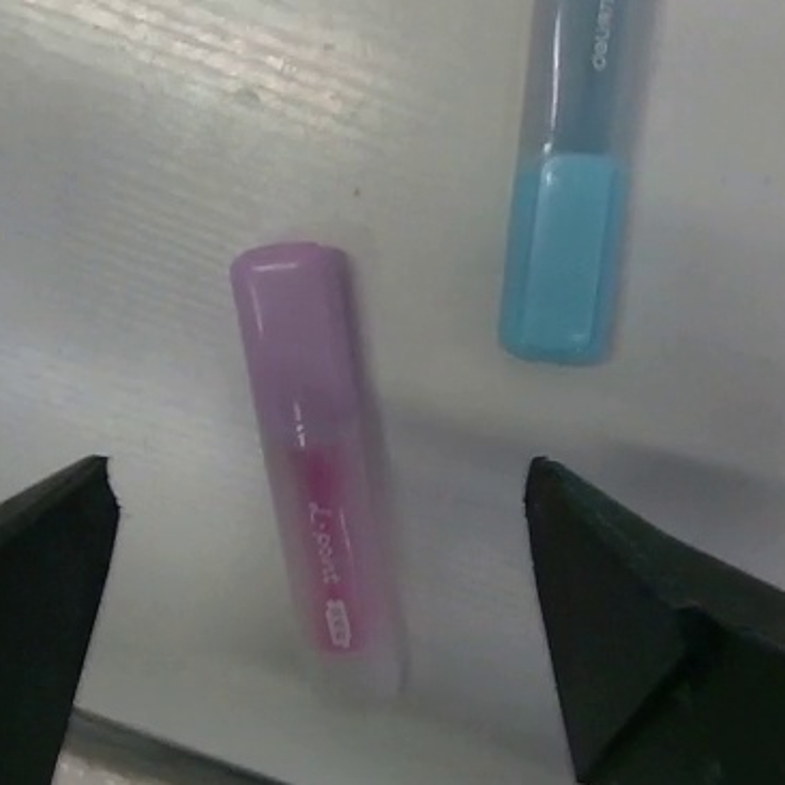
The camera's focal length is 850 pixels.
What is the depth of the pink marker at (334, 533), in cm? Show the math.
Physical span ≈ 11.2 cm
Edges: (285, 245), (362, 691)
Span in pixels = sqrt((362 - 285)^2 + (691 - 245)^2) = 453 px
Depth = focal length * physical span / span in pixels = 850 * 11.2 / 453 = 21.0 cm
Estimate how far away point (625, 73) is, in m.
0.17
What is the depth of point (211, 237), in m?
0.20
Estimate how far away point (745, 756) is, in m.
0.07
